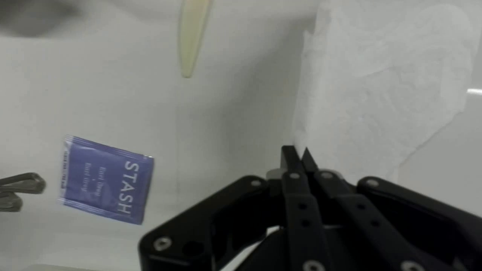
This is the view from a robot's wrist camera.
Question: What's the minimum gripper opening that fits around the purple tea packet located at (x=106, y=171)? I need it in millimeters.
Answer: Probably around 81 mm.

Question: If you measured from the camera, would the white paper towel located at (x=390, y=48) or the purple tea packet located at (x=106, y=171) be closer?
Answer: Looks like the white paper towel.

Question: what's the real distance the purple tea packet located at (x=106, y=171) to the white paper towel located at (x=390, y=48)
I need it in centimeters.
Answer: Close to 24.2 cm.

